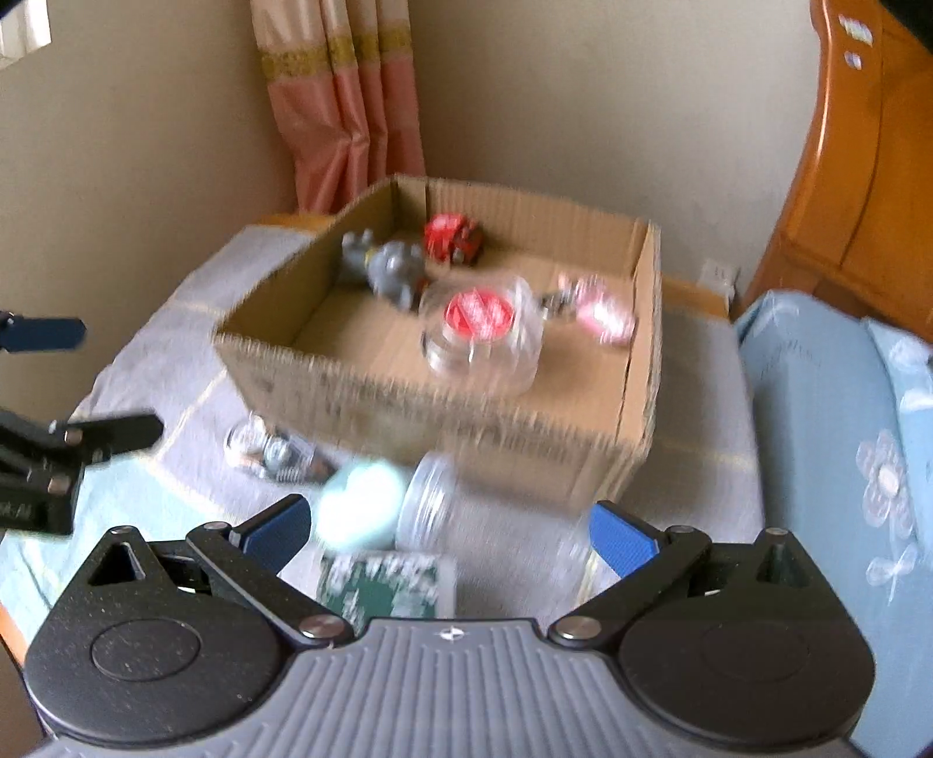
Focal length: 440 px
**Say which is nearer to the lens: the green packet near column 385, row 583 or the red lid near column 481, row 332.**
green packet

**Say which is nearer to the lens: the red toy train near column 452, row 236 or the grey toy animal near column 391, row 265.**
grey toy animal

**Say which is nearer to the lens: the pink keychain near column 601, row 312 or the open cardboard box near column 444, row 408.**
open cardboard box

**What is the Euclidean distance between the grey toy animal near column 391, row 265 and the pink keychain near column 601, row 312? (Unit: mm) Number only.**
157

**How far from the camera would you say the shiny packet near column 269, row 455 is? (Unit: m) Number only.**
0.263

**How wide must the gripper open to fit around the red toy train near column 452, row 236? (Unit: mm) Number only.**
52

